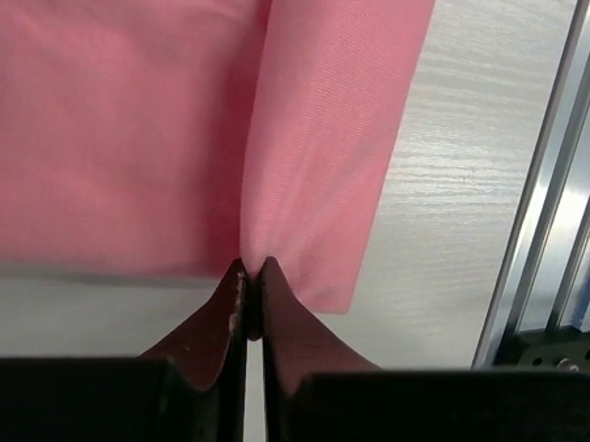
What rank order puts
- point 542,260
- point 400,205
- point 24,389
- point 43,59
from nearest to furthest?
point 24,389 < point 43,59 < point 400,205 < point 542,260

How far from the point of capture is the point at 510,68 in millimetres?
197

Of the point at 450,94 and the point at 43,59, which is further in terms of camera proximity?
the point at 450,94

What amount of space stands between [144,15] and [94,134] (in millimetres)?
33

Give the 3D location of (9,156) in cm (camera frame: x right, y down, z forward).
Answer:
(-7.1, -1.6, 12.2)

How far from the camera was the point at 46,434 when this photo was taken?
0.03 meters

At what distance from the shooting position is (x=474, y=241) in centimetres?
21.8

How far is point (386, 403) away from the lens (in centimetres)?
3.3

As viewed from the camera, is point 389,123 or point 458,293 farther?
point 458,293

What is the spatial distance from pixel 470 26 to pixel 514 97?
0.04 meters

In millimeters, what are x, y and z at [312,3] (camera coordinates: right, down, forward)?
(5, -59, 138)

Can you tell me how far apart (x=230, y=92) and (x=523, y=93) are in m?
0.12

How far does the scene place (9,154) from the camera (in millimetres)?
122

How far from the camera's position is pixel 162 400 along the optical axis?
34 millimetres

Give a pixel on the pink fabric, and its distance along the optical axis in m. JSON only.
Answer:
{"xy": [93, 86], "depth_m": 0.127}

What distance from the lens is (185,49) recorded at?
0.14m

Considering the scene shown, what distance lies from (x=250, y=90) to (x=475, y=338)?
0.16 metres

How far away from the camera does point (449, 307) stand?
225 mm
